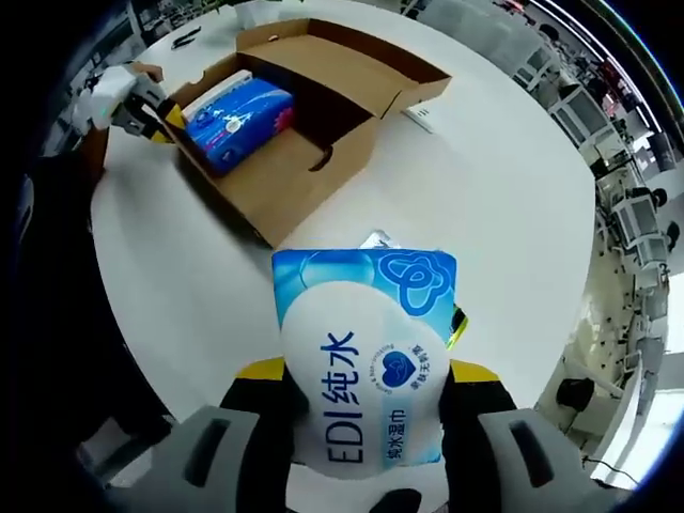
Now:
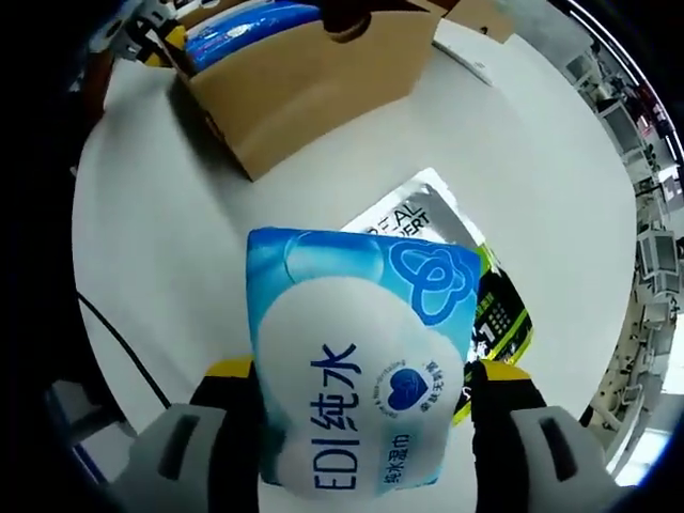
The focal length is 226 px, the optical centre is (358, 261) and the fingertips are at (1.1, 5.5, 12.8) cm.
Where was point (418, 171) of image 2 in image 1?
[382, 227]
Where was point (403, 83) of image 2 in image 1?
[361, 162]
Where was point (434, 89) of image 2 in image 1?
[387, 152]
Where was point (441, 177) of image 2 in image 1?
[403, 229]
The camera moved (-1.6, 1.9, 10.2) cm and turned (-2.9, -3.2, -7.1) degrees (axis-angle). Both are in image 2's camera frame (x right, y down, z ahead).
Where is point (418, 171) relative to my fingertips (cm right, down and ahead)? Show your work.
Match in image 1: (382, 227)
Lens distortion: too large to triangulate
Estimated depth ~ 14.8 cm
Right of the camera ~ 4.3 cm
Down from the camera ~ -6.5 cm
Offset = (right, down, depth) - fingertips = (4.3, -6.5, 14.8) - (1.1, 5.5, 12.8) = (3.2, -12.0, 2.0) cm
Is that point where the fingertips would close? no
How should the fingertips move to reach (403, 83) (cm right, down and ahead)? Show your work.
Match in image 1: (361, 162)
Lens distortion: too large to triangulate
Estimated depth ~ 13.5 cm
Right of the camera ~ 3.6 cm
Down from the camera ~ -14.1 cm
Offset = (right, down, depth) - fingertips = (3.6, -14.1, 13.5) - (1.1, 5.5, 12.8) = (2.5, -19.6, 0.7) cm
Is that point where the fingertips would close? no
